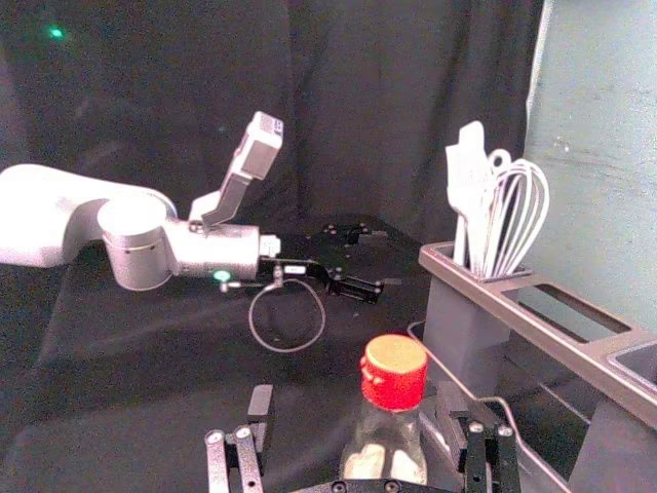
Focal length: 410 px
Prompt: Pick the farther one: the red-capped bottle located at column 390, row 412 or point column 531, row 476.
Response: point column 531, row 476

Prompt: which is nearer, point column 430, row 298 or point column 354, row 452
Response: point column 354, row 452

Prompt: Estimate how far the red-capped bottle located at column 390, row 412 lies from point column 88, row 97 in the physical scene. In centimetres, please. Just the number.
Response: 73.1

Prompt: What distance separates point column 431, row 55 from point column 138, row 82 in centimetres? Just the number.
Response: 55.4

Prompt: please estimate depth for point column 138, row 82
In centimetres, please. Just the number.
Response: 68.6

